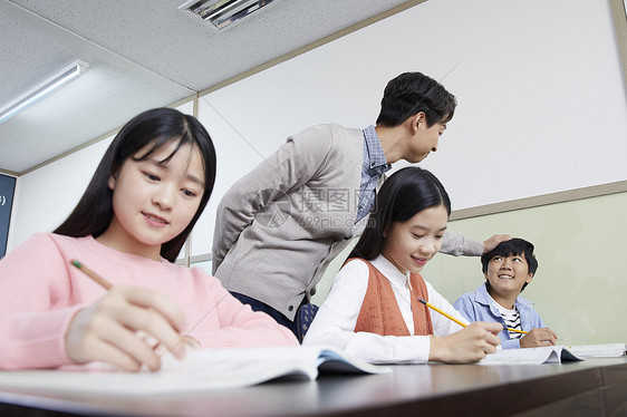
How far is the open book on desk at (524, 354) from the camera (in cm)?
62.7
